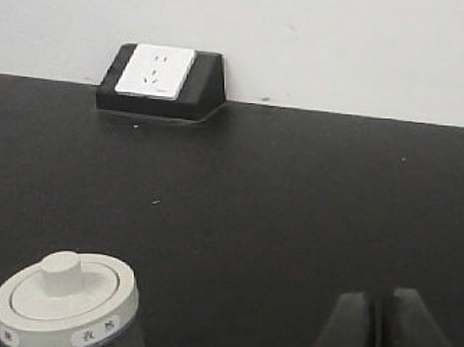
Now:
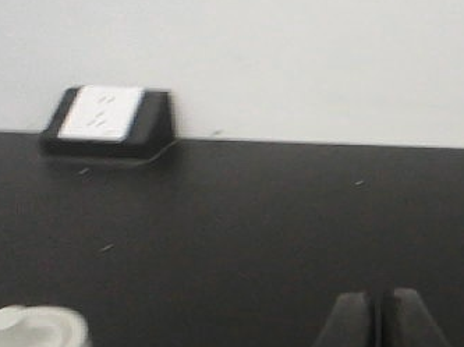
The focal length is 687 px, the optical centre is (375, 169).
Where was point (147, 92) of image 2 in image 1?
[199, 54]
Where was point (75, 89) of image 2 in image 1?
[130, 46]
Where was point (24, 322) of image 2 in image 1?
[78, 267]
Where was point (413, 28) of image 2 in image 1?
out of view
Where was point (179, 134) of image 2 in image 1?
[230, 97]
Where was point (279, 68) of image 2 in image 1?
[332, 40]
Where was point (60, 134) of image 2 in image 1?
[116, 88]
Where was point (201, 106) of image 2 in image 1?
[252, 71]
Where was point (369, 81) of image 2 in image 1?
[421, 58]
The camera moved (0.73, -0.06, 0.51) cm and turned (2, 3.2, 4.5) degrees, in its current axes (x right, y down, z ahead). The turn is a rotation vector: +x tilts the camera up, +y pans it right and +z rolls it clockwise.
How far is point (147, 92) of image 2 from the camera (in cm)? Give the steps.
In image 1: (199, 54)
Lens distortion: small
Corrected for the turn = (199, 54) rotated by (-2, -3.2, -4.5) degrees = (151, 93)
Shift in x = 151 - 147 = 4 px, too small to triangulate
Estimated depth ~ 92.3 cm
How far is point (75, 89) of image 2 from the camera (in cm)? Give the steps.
In image 1: (130, 46)
Lens distortion: small
Corrected for the turn = (130, 46) rotated by (-2, -3.2, -4.5) degrees = (79, 90)
Shift in x = 79 - 75 = 4 px, too small to triangulate
Estimated depth ~ 93.8 cm
